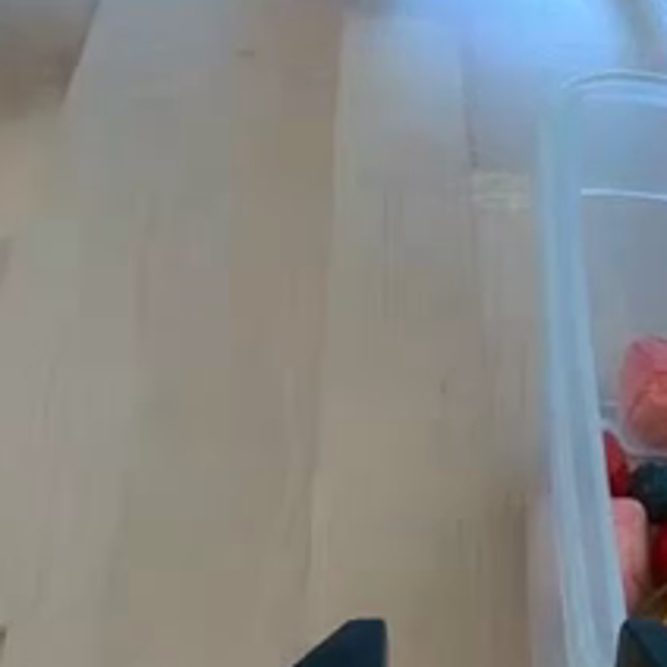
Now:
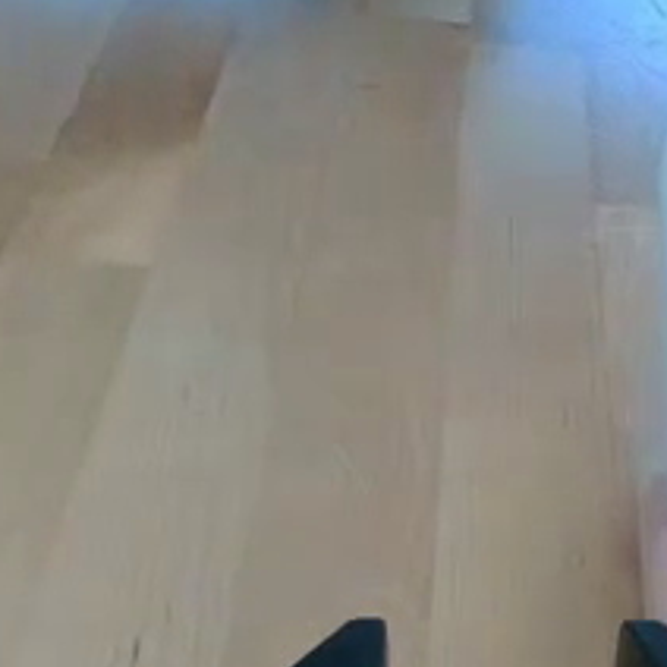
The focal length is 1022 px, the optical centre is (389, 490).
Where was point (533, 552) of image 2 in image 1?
[414, 523]
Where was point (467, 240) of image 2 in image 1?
[344, 210]
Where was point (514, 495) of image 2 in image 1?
[394, 467]
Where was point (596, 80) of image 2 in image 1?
[473, 48]
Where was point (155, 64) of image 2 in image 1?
[17, 29]
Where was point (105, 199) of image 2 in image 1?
out of view
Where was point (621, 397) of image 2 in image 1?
[500, 366]
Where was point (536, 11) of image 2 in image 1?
out of view
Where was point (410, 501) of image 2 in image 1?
[288, 476]
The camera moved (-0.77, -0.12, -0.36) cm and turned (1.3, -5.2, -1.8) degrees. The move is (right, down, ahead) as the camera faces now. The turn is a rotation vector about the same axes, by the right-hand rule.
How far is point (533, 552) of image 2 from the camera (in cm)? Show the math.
In image 1: (414, 523)
Lens distortion: small
Corrected for the turn = (414, 523) rotated by (-1.3, 5.2, 1.8) degrees = (506, 549)
Parallax in x = 506 - 533 = -27 px
Pixels from centre = 506 - 389 = 117 px
Depth = (focal length * move right - pixels from centre * move ahead) / parallax = (1022 * (-0.77) - 117 * (-0.36)) / (-27) = (-786.94 - (-42.12)) / (-27) = -744.82 / (-27) = 27.6 cm
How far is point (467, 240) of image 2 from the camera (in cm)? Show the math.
In image 1: (344, 210)
Lens distortion: small
Corrected for the turn = (344, 210) rotated by (-1.3, 5.2, 1.8) degrees = (445, 235)
Parallax in x = 445 - 467 = -22 px
Pixels from centre = 445 - 389 = 56 px
Depth = (focal length * move right - pixels from centre * move ahead) / parallax = (1022 * (-0.77) - 56 * (-0.36)) / (-22) = (-786.94 - (-20.16)) / (-22) = -766.78 / (-22) = 34.9 cm
